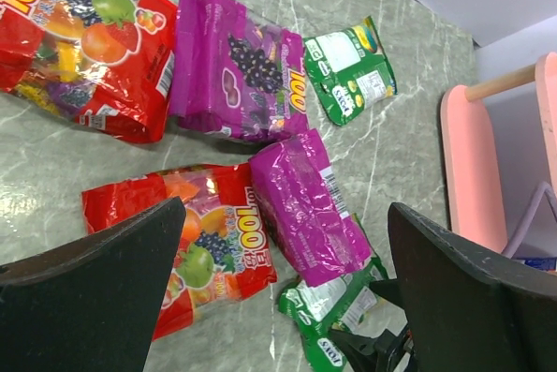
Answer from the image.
[request] How far in front of the end effector tip, along its axis, is the back red bag at [88, 31]? In inches, please. Format: JSON
[reply] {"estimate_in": 7.4}
[request] Distance between end-effector fingertips and the green candy bag at [348, 67]? In inches, please. Format: JSON
[reply] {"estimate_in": 17.0}
[request] which way to nudge the arm for the back red bag at [88, 31], left or right
Format: JSON
[reply] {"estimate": "left"}
